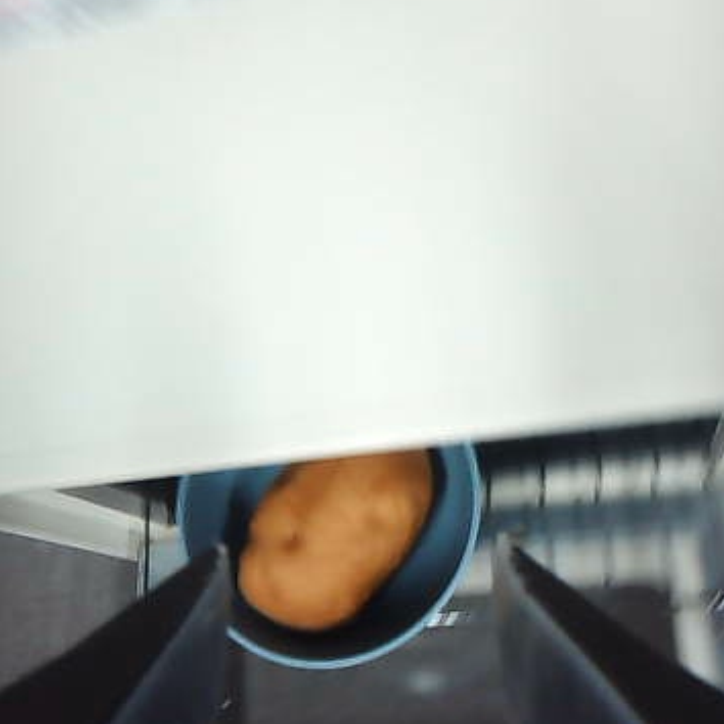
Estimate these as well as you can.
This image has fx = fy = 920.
- The potato @ [336, 536] — left of the gripper or not? Write 1 for yes and 0 for no.
= 1
